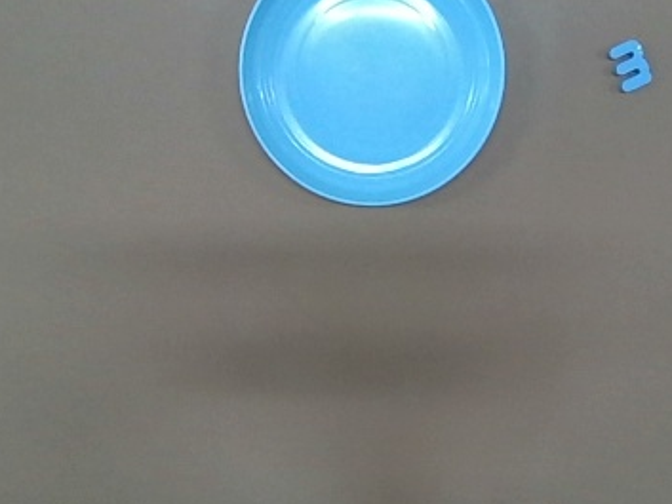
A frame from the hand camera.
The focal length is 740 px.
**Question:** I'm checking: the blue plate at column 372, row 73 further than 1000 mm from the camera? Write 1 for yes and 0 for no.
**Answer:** 0

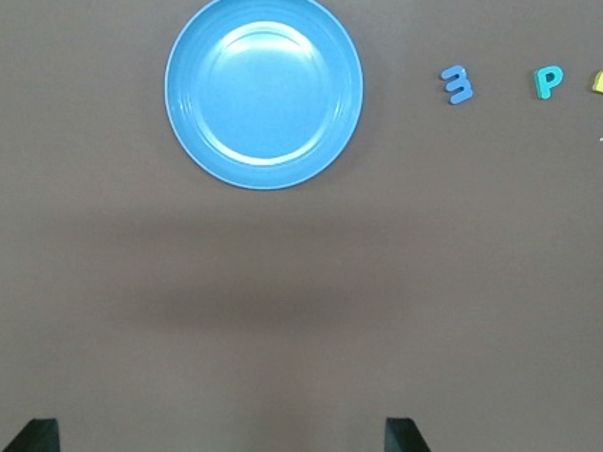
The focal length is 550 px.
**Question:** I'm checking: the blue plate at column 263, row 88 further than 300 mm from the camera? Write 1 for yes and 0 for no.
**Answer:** 1

